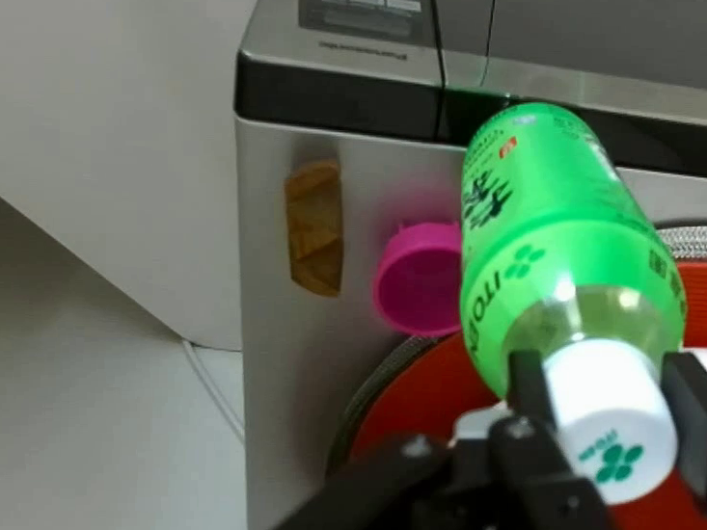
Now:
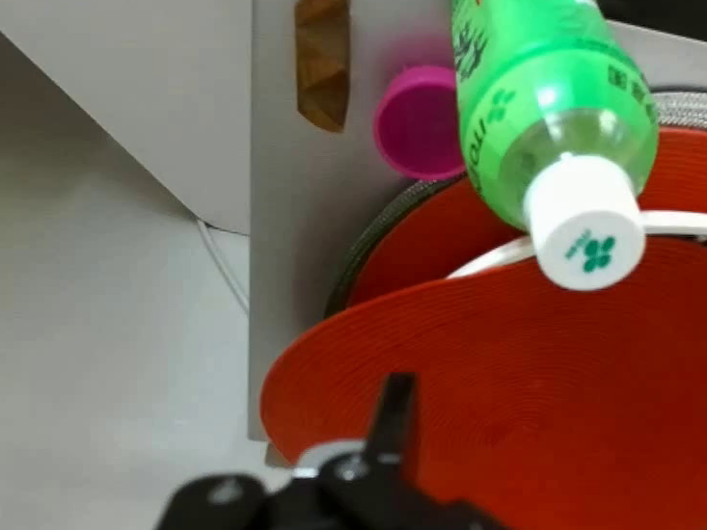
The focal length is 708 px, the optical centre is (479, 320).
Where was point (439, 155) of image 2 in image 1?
[441, 310]
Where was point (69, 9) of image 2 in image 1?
[41, 149]
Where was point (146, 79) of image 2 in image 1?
[122, 210]
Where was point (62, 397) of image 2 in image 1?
out of view
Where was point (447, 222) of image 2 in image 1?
[452, 369]
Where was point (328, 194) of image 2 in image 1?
[324, 349]
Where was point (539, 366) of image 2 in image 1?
hidden
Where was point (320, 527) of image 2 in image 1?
on the gripper
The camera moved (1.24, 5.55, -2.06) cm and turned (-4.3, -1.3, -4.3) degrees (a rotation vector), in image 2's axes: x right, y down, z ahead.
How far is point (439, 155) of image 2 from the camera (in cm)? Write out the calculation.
Same point in image 1: (441, 310)
Lens distortion: small
Without the rotation = (441, 310) rotated by (4.3, 1.3, 4.3) degrees = (460, 255)
Parallax in y = 255 - 155 = 100 px
Pixels from centre = 255 - 320 = -65 px
Depth = (focal length · move down - pixels from centre · move ahead) / parallax = (708 · 5.55 - (-65) · (-2.06)) / 100 = (3929.4 - 133.9) / 100 = 3795.5 / 100 = 38.0 cm
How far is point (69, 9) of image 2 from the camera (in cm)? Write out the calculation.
Same point in image 1: (41, 149)
Lens distortion: small
Without the rotation = (41, 149) rotated by (4.3, 1.3, 4.3) degrees = (69, 62)
Parallax in y = 62 - 9 = 53 px
Pixels from centre = 62 - 320 = -258 px
Depth = (focal length · move down - pixels from centre · move ahead) / parallax = (708 · 5.55 - (-258) · (-2.06)) / 53 = (3929.4 - 531.48) / 53 = 3397.92 / 53 = 64.1 cm
